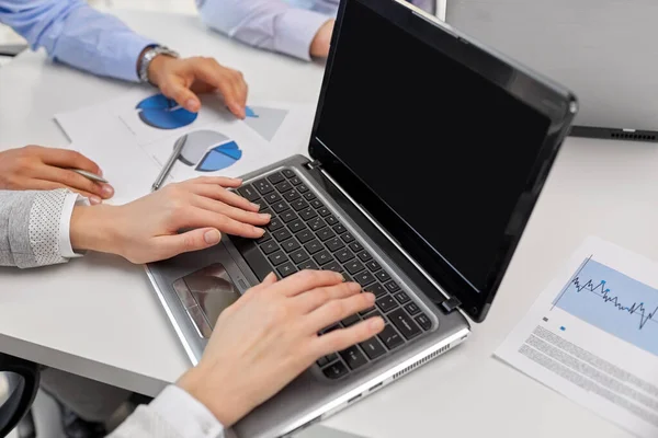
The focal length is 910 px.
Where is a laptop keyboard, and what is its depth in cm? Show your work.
Pixel: (332, 252)
Opposite edges: (253, 182), (398, 346)
Apparent size = √((398 − 253)² + (346 − 182)²) = 219 px
Physical size ≈ 23.7 cm
Depth = focal length × physical size ÷ apparent size = 910 × 23.7 ÷ 219 = 98.5 cm
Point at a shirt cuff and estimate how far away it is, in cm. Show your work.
Pixel: (67, 225)
Opposite edges: (64, 257), (72, 193)
Apparent size = √((72 − 64)² + (257 − 193)²) = 64 px
Physical size ≈ 7.2 cm
Depth = focal length × physical size ÷ apparent size = 910 × 7.2 ÷ 64 = 102.4 cm
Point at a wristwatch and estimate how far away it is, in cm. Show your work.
Pixel: (150, 58)
Opposite edges: (137, 75), (167, 47)
Apparent size = √((167 − 137)² + (75 − 47)²) = 41 px
Physical size ≈ 5.7 cm
Depth = focal length × physical size ÷ apparent size = 910 × 5.7 ÷ 41 = 126.5 cm
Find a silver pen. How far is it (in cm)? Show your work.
Pixel: (170, 162)
Opposite edges: (154, 191), (185, 134)
Apparent size = √((185 − 154)² + (191 − 134)²) = 65 px
Physical size ≈ 8.4 cm
Depth = focal length × physical size ÷ apparent size = 910 × 8.4 ÷ 65 = 117.6 cm
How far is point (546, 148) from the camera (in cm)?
83.0
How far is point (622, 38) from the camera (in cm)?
107.9
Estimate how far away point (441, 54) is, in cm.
91.1
